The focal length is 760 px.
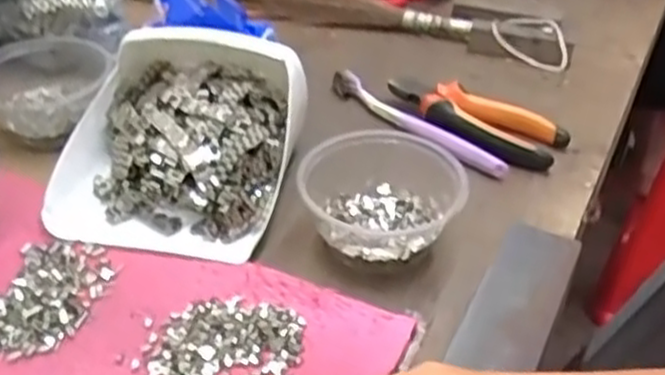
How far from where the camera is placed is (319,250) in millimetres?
504

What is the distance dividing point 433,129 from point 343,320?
202 millimetres

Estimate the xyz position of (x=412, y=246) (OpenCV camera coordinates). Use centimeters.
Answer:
(5.0, 3.7, 47.5)

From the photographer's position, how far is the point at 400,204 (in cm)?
52.3

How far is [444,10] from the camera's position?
0.803 m

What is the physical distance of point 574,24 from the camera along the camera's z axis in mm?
758

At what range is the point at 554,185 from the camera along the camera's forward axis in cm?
56.6

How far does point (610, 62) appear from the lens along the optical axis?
70.9 centimetres

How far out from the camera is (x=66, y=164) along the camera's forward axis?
523mm

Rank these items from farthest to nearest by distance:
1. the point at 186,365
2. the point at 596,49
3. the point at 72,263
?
the point at 596,49, the point at 72,263, the point at 186,365

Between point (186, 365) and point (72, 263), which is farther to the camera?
point (72, 263)

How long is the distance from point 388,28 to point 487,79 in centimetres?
12.2

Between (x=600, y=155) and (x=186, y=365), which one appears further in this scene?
(x=600, y=155)

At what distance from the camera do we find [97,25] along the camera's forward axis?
2.188 ft

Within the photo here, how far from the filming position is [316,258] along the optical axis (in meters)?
0.503

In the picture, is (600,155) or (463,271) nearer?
(463,271)

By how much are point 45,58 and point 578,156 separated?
45.9 cm

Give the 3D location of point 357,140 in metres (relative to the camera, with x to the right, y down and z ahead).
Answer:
(0.017, -0.032, 0.523)

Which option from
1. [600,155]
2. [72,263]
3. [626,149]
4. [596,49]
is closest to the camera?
[72,263]

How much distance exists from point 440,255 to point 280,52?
186 mm

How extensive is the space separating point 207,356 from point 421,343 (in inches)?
4.91

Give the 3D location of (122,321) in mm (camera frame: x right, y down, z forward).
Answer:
(-123, 78, 442)

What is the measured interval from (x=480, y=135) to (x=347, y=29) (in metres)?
0.236
